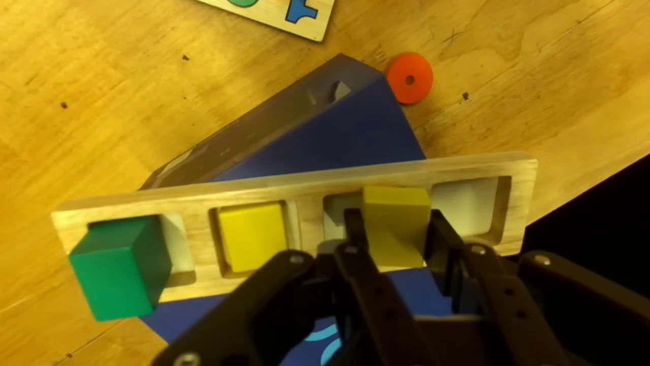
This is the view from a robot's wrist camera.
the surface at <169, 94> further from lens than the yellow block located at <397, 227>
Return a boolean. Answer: true
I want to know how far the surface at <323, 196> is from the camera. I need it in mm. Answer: 167 mm
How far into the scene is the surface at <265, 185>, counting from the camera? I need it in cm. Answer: 16.4 cm
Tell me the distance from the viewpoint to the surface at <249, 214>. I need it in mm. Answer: 166 mm
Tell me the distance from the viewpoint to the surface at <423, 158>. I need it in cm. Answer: 17.9 cm
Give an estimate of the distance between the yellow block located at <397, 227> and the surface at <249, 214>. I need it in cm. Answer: 6.5 cm
